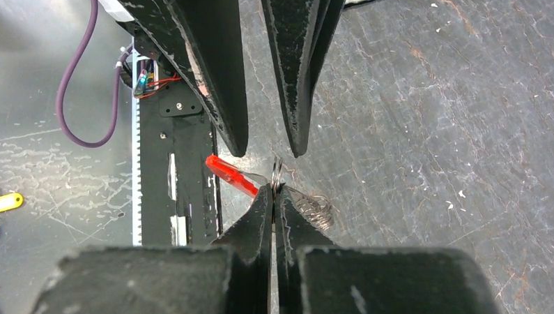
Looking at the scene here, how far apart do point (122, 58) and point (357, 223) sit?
0.459 meters

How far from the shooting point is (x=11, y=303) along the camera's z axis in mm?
427

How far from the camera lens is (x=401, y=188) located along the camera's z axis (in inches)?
17.18

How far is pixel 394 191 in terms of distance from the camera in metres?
0.436

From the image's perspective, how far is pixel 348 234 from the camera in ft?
1.399

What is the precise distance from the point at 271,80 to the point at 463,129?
30.3 cm

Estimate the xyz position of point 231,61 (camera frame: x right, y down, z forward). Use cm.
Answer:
(-2.0, -4.1, 13.1)

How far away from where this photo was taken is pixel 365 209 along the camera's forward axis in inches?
17.03

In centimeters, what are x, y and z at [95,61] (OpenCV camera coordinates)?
(-30.6, -16.2, 50.7)

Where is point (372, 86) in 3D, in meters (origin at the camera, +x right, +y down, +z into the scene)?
(0.150, -0.110, 0.473)

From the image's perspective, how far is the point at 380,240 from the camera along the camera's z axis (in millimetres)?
422

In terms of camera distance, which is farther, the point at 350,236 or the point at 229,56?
the point at 350,236

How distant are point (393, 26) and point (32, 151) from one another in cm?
61.6

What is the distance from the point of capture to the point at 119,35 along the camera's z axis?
20.28 inches

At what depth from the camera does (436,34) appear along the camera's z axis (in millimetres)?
487

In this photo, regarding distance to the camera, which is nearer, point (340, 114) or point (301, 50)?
point (301, 50)

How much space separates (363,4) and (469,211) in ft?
1.202

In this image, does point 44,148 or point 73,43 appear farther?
point 73,43

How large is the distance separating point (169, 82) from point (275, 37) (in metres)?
0.430

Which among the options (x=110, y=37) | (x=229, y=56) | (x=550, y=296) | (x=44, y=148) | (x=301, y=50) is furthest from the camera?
(x=110, y=37)

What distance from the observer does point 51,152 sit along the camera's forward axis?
47.3 centimetres

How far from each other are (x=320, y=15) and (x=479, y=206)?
432mm

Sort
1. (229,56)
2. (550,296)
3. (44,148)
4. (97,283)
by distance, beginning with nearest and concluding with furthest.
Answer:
1. (97,283)
2. (229,56)
3. (550,296)
4. (44,148)
